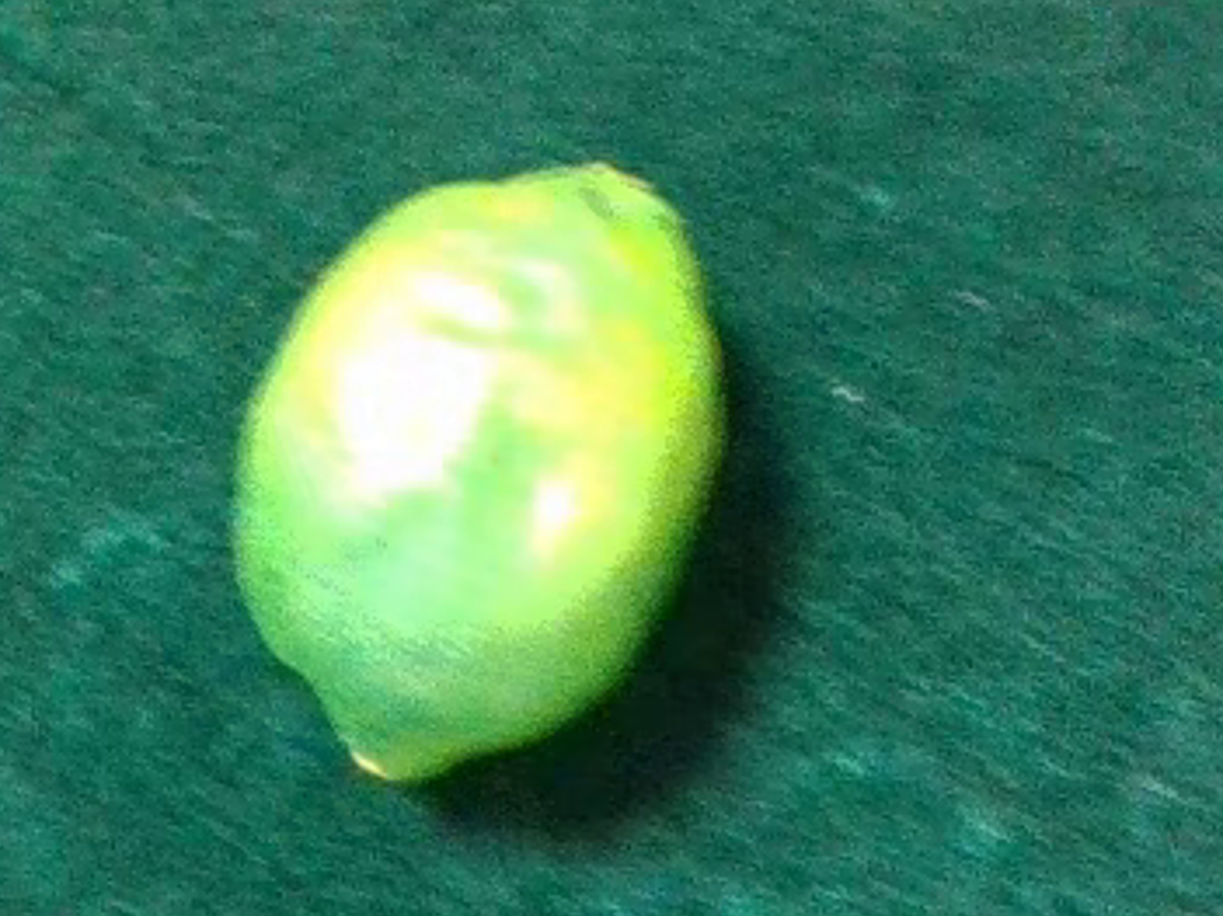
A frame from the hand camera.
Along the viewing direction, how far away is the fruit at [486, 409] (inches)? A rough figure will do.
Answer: Around 10 in.
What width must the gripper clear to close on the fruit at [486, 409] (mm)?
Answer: 66 mm, roughly.
